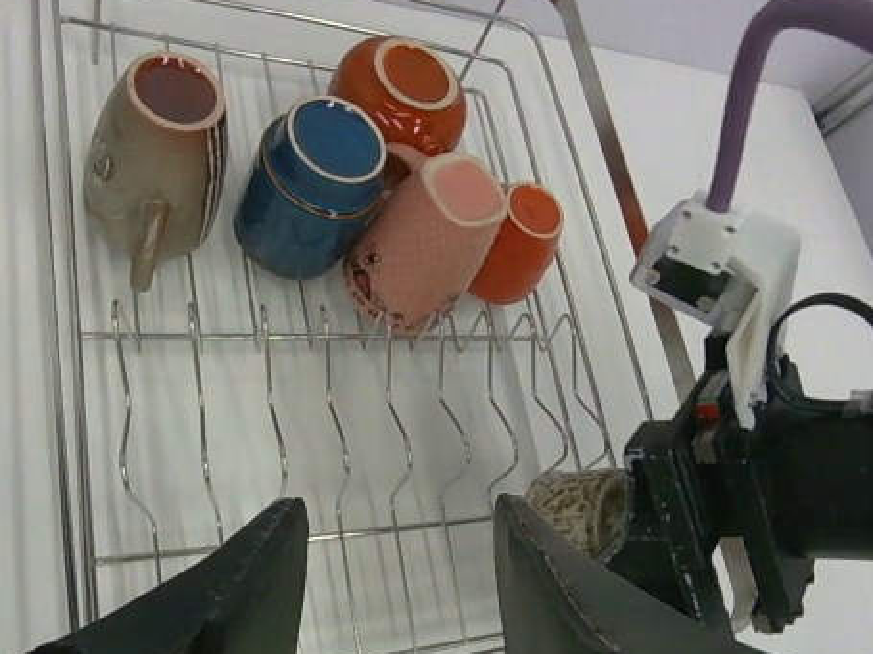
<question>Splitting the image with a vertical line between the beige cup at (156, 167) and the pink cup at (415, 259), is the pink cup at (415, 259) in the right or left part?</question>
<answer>Right.</answer>
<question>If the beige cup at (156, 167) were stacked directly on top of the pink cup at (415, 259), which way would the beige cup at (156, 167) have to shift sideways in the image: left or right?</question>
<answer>Right.</answer>
